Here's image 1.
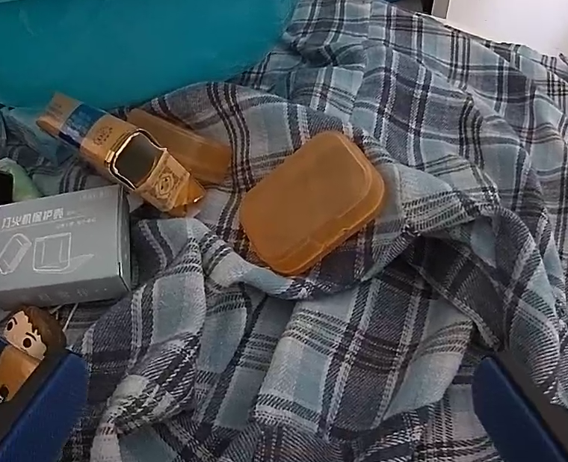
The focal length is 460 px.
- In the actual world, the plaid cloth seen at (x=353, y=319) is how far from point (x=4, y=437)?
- approx. 142 millimetres
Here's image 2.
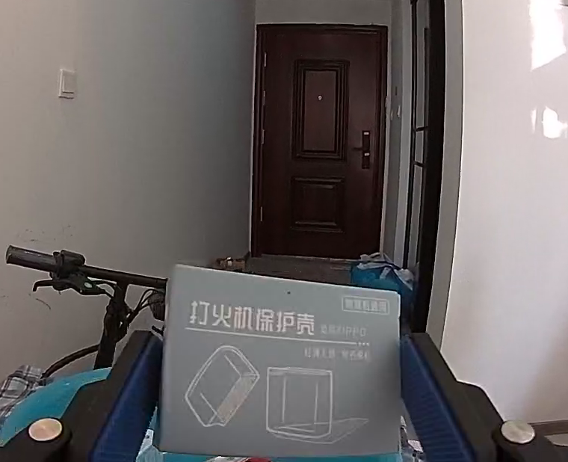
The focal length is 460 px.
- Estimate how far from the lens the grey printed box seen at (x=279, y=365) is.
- approx. 107 millimetres
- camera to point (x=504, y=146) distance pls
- approx. 1389 millimetres
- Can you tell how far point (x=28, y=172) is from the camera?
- approx. 1174 millimetres
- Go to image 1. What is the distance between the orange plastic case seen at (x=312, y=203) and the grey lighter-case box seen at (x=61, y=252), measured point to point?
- approx. 105 millimetres
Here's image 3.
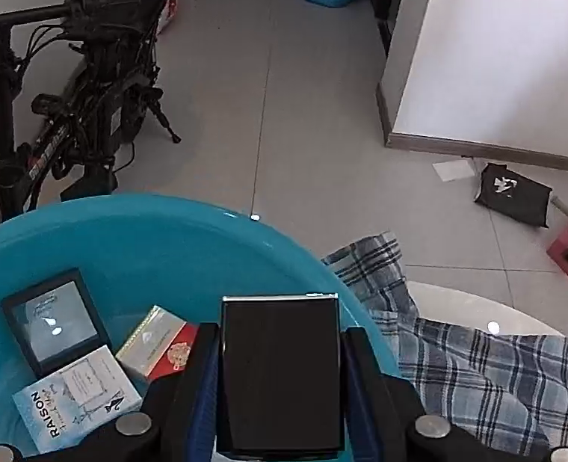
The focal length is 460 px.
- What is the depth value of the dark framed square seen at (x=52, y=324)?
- approx. 315 millimetres
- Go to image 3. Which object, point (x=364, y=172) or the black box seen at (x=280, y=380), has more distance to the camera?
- point (x=364, y=172)
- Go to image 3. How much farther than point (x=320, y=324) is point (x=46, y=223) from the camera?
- approx. 200 millimetres
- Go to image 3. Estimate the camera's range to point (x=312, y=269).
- approx. 304 millimetres
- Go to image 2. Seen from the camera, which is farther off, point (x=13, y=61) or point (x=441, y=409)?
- point (x=13, y=61)
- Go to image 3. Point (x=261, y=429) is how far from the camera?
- approx. 99 millimetres
